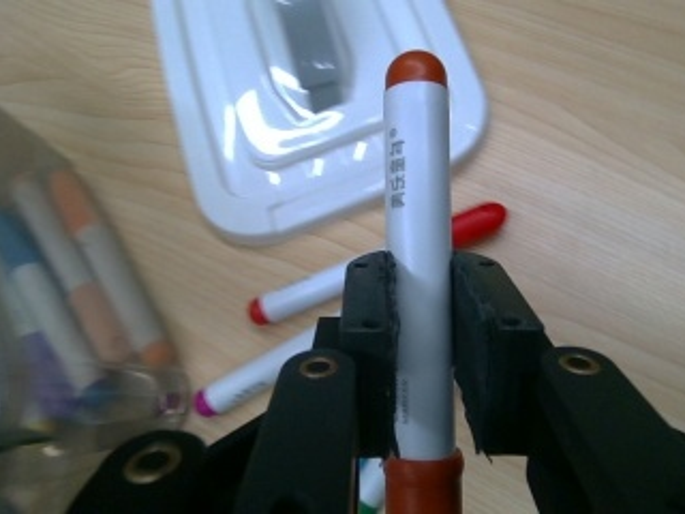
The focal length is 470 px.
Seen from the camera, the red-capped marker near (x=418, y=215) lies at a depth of 3.9in.
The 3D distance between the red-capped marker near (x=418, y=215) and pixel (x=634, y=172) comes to 7.3in.
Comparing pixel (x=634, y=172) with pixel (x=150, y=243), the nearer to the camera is pixel (x=634, y=172).
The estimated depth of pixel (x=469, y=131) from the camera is 9.4in.
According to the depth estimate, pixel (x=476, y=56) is 10.3in from the camera.
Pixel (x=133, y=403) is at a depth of 9.0in.
